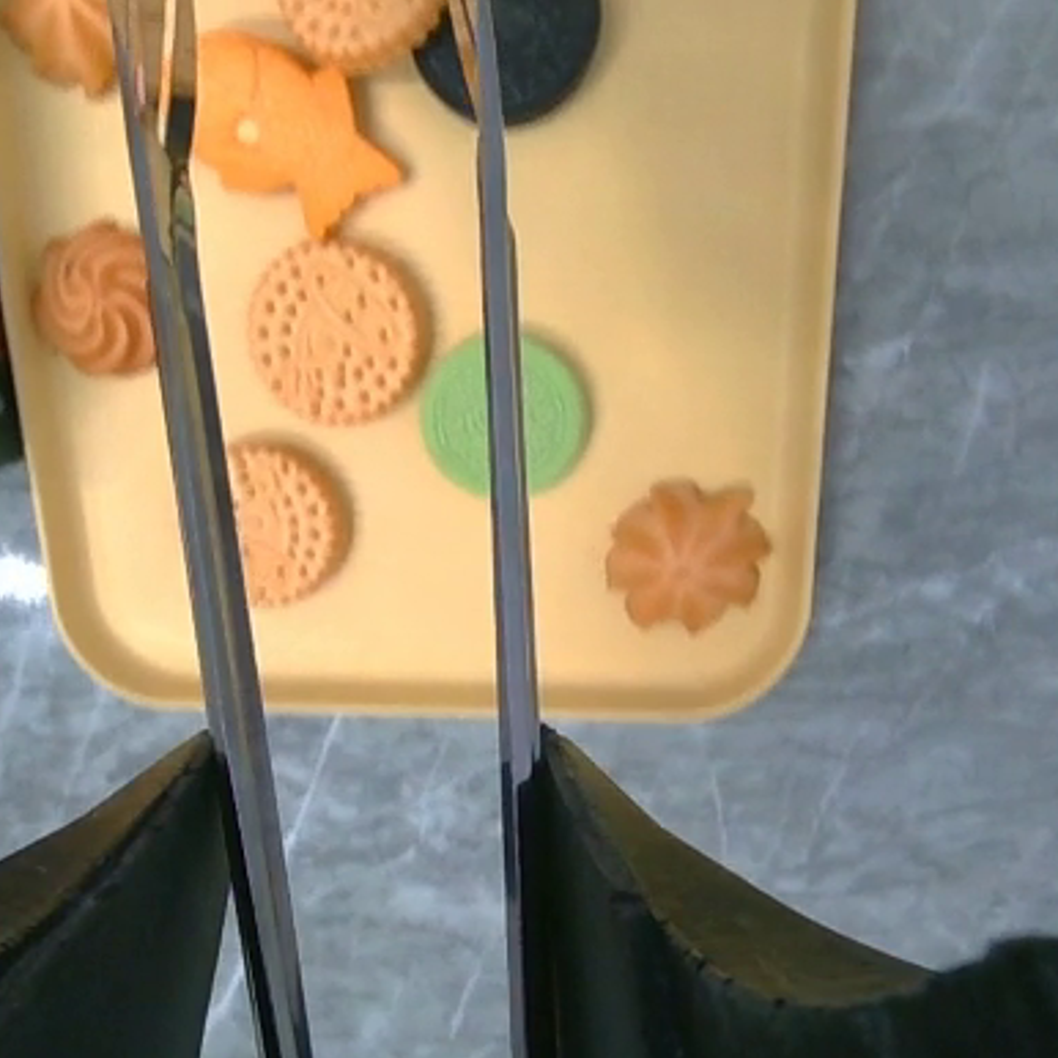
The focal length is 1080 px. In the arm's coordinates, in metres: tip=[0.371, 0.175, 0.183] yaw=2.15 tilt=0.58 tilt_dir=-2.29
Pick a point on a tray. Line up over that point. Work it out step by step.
Tray: pixel (727, 302)
Spot straight below the gripper: (510, 503)
Offset right in the picture ≈ 0.055 m
Offset up in the picture ≈ 0.056 m
Picture right, in the arm's axes = (cos(yaw), sin(yaw)) = (cos(2.15), sin(2.15)) = (-0.547, 0.837)
Picture up, in the arm's axes = (-sin(yaw), cos(yaw)) = (-0.837, -0.547)
Move = offset right × picture right + offset up × picture up = 0.055 × (-0.547, 0.837) + 0.056 × (-0.837, -0.547) = (-0.077, 0.015) m
New position = tip + move = (0.371, 0.175) + (-0.077, 0.015) = (0.294, 0.190) m
Length of the move = √((-0.077)² + 0.015²) = 0.078 m
Already lined up (within 0.02 m)? 0.078 ≥ 0.02, so no
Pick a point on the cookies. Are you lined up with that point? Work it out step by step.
Cookies: pixel (335, 333)
Spot straight below the gripper: (510, 503)
Offset right in the picture ≈ -0.046 m
Offset up in the picture ≈ 0.048 m
Picture right, in the arm's axes = (cos(yaw), sin(yaw)) = (cos(2.15), sin(2.15)) = (-0.547, 0.837)
Picture up, in the arm's axes = (-sin(yaw), cos(yaw)) = (-0.837, -0.547)
Move = offset right × picture right + offset up × picture up = -0.046 × (-0.547, 0.837) + 0.048 × (-0.837, -0.547) = (-0.015, -0.065) m
New position = tip + move = (0.371, 0.175) + (-0.015, -0.065) = (0.356, 0.110) m
Length of the move = √((-0.015)² + (-0.065)²) = 0.067 m
Lined up (within 0.02 m)? 0.067 ≥ 0.02, so no
